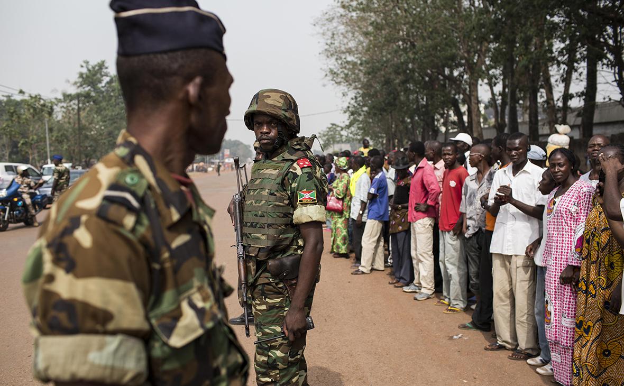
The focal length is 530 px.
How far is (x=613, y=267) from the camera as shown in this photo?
3668 mm

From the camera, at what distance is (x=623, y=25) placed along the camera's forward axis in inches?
411

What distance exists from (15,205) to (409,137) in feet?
94.3

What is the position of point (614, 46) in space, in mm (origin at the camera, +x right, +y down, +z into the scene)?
(6413, -3097, 11219)

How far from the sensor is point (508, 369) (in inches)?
182

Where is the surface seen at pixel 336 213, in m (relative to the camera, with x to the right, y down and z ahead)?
(0.46, 0.39, 10.06)

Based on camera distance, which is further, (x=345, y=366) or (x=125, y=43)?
(x=345, y=366)

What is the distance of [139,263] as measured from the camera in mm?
1154

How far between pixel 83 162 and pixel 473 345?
5089cm

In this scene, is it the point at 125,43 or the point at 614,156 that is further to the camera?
the point at 614,156

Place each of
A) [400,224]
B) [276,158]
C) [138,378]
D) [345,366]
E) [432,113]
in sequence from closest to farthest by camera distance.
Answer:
[138,378] → [276,158] → [345,366] → [400,224] → [432,113]

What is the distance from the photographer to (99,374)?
3.51ft

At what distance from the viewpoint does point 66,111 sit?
167 feet

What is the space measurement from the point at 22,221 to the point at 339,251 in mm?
8868

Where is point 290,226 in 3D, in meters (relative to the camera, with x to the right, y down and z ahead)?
(-0.12, 0.19, 3.01)

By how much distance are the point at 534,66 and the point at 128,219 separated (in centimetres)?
1626

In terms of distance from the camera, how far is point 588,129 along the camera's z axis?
1482 centimetres

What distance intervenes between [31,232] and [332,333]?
10.3m

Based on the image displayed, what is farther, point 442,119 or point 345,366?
point 442,119

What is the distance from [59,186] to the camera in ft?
49.4

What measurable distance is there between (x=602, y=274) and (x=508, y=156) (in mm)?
1579

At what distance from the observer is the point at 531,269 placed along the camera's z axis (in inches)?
191

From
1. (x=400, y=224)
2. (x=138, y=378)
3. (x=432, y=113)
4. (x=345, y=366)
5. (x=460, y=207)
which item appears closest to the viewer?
(x=138, y=378)
